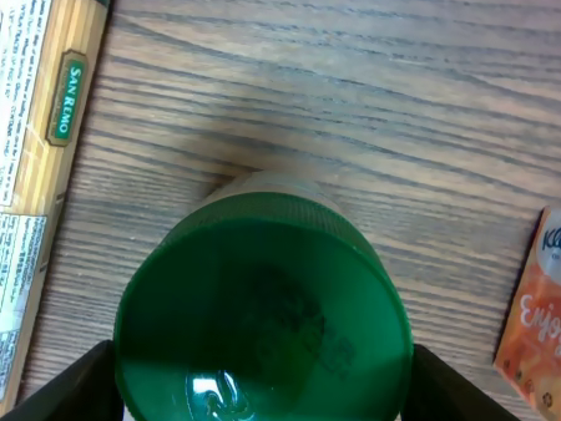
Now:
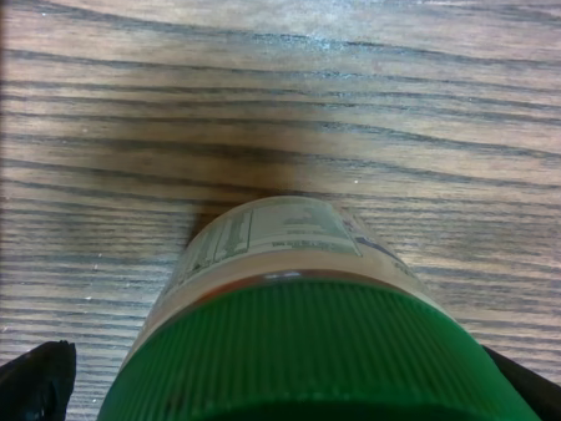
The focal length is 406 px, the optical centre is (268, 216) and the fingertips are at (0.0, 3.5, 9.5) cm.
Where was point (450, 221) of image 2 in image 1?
[401, 212]
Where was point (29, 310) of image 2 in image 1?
[87, 242]
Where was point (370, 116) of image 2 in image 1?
[351, 131]
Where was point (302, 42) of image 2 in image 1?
[309, 75]
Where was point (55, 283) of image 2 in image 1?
[110, 224]
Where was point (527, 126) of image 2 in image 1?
[459, 151]
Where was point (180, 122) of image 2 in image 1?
[218, 118]
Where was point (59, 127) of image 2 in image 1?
[134, 111]
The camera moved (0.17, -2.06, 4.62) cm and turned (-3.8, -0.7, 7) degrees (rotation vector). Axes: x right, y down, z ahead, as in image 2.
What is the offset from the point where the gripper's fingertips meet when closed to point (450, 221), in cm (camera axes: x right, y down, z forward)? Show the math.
Match in image 1: (401, 212)
Lens distortion: small
Corrected for the turn = (401, 212) rotated by (3.8, 0.7, -7) degrees = (404, 168)
Disparity in y = 168 - 221 = -53 px
Pixels from centre = 168 - 216 = -48 px
Depth = (focal length · move down - pixels from centre · move ahead) / disparity = (406 · (-2.06) - (-48) · 4.62) / (-53) = (-836.36 - (-221.76)) / (-53) = -614.6 / (-53) = 11.6 cm
Right of the camera = (x - centre x) · depth / focal length = (450 - 268) · 11.6 / 406 = 5.2 cm
Down from the camera = (y - centre y) · depth / focal length = (221 - 216) · 11.6 / 406 = 0.1 cm
Offset = (right, down, depth) - fingertips = (5.2, 0.1, 11.6) - (0.0, 3.5, 9.5) = (5.2, -3.4, 2.1) cm
If I closed now, would that point be between the fingertips? no
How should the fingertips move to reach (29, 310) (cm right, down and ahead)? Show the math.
Match in image 1: (87, 242)
Lens distortion: small
Corrected for the turn = (87, 242) rotated by (3.8, 0.7, -7) degrees = (96, 236)
Disparity in y = 236 - 310 = -74 px
Pixels from centre = 236 - 216 = 20 px
Depth = (focal length · move down - pixels from centre · move ahead) / disparity = (406 · (-2.06) - 20 · 4.62) / (-74) = (-836.36 - 92.4) / (-74) = -928.76 / (-74) = 12.6 cm
Right of the camera = (x - centre x) · depth / focal length = (29 - 268) · 12.6 / 406 = -7.4 cm
Down from the camera = (y - centre y) · depth / focal length = (310 - 216) · 12.6 / 406 = 2.9 cm
Offset = (right, down, depth) - fingertips = (-7.4, 2.9, 12.6) - (0.0, 3.5, 9.5) = (-7.4, -0.6, 3.1) cm
If I closed now, would that point be between the fingertips? no
